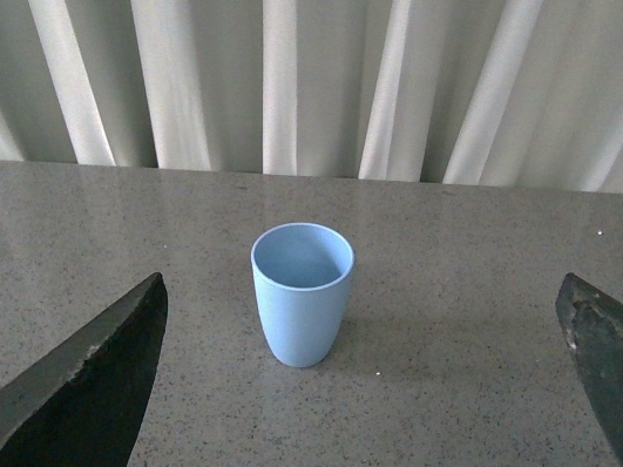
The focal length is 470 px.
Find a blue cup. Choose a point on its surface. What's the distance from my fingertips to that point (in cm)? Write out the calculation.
Where the fingertips would meet: pixel (355, 291), depth ≈ 10.2 cm
Blue cup: pixel (303, 291), depth ≈ 32.7 cm
Forward = object depth - fingertip depth = 32.7 - 10.2 = 22.5 cm
Right of the fingertips ≈ -1.7 cm
Down from the fingertips ≈ 4.8 cm
Straight-line distance = √(forward² + right² + down²) = √(22.5² + (-1.7)² + 4.8²) = 23.1 cm
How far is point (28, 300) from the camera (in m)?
0.450
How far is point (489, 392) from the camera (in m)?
0.381
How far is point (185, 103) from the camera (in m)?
0.607
